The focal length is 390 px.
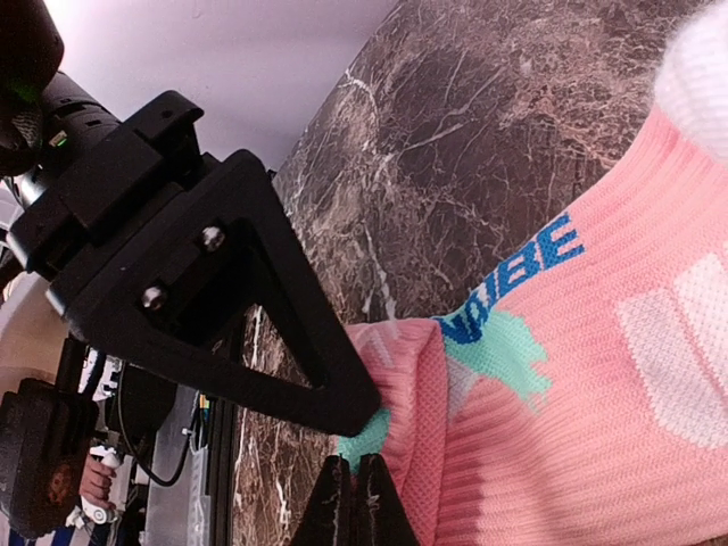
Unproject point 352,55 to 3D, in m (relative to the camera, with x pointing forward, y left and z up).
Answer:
(0.404, 0.001, 0.253)

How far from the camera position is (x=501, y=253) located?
0.400 ft

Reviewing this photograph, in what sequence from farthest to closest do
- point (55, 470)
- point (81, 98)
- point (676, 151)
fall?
1. point (81, 98)
2. point (55, 470)
3. point (676, 151)

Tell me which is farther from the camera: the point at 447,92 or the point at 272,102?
the point at 272,102

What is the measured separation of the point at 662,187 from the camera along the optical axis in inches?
2.89

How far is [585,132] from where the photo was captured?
0.104 metres

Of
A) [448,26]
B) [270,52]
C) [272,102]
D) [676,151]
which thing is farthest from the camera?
[272,102]

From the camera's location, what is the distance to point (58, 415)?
0.325ft

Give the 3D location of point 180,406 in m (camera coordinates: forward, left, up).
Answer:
(0.507, 0.251, -0.193)

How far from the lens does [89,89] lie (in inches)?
16.29

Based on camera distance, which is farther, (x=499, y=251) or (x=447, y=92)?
(x=447, y=92)

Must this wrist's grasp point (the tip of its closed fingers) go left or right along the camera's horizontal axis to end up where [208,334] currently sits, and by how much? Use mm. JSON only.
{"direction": "left", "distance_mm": 47}

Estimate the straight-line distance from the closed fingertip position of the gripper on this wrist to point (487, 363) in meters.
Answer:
0.048

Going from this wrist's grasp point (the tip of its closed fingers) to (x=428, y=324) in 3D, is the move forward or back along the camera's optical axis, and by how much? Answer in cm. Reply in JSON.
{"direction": "forward", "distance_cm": 3.1}

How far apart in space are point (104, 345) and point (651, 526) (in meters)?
0.123

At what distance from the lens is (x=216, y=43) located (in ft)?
1.281

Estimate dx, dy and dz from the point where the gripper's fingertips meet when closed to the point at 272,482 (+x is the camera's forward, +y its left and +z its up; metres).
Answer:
(0.105, 0.047, -0.068)

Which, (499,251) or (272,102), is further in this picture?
(272,102)

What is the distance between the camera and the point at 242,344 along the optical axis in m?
0.335

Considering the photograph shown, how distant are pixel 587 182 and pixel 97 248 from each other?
0.135 meters

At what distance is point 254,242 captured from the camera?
10.2 cm

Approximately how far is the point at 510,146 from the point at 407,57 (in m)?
0.159

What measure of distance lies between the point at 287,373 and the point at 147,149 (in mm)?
171

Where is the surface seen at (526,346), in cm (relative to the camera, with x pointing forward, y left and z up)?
(9.5, -4.6, -1.9)

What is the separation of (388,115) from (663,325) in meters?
0.215

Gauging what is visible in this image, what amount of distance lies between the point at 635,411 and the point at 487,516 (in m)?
0.046

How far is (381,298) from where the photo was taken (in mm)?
173
